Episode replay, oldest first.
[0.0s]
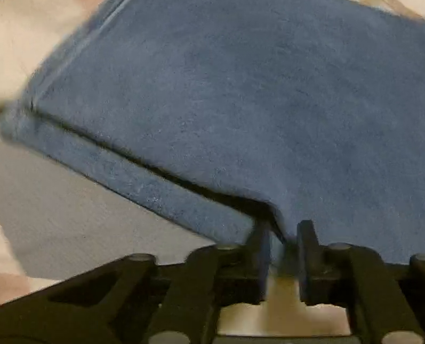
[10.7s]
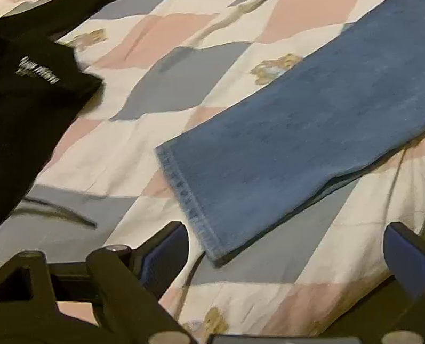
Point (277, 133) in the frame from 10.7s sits 471 mm from the camera.
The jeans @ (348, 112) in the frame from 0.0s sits 197 mm from the camera.
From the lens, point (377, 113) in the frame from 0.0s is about 195 mm away.
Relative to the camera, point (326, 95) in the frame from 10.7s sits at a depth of 470 mm.
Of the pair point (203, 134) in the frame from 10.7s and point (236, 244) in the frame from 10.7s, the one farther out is point (203, 134) in the frame from 10.7s.
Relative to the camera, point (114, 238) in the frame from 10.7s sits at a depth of 469 mm.
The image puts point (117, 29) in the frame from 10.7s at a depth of 660 mm.
